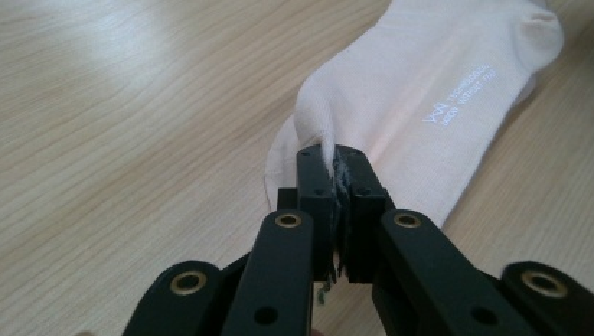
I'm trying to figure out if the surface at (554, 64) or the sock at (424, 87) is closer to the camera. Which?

sock at (424, 87)

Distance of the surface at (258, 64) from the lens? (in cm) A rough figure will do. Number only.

19

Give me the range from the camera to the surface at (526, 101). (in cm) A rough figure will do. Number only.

19

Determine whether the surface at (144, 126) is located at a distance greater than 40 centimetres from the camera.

no

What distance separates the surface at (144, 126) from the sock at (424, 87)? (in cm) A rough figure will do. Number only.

14

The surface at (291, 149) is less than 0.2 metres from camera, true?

yes

